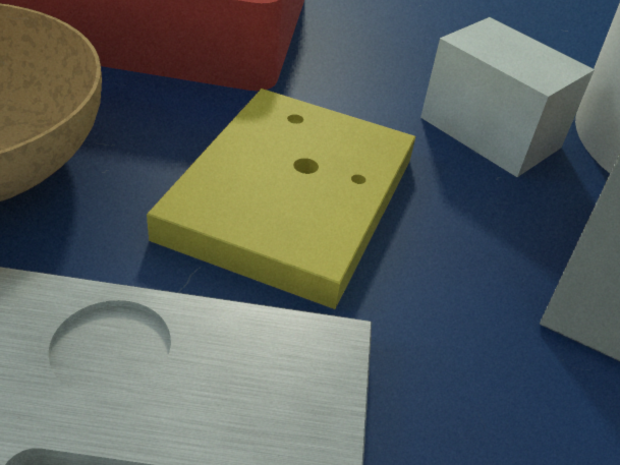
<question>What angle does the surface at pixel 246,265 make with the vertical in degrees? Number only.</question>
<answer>0</answer>
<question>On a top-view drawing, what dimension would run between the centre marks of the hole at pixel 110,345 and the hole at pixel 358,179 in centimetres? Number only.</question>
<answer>12.7</answer>
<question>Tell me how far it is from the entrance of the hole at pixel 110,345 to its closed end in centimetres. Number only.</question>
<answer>0.3</answer>
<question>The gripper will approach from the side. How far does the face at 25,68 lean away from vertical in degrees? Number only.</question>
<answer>39</answer>
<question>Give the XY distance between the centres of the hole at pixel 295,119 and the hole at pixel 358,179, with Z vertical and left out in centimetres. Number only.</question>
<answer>5.0</answer>
